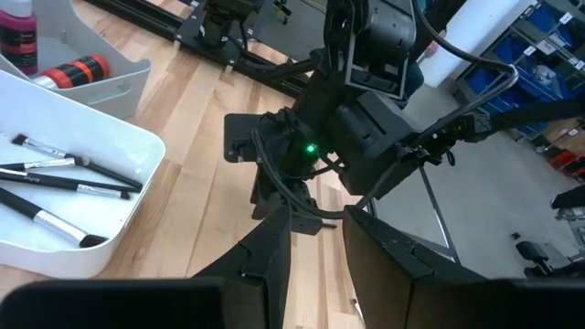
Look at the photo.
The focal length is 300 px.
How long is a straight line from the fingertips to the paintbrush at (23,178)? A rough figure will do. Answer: approximately 32 centimetres
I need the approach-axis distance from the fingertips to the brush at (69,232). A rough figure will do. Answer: approximately 14 centimetres
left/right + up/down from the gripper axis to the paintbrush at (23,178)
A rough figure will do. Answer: left by 27 centimetres, down by 5 centimetres
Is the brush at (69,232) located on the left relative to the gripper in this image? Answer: yes
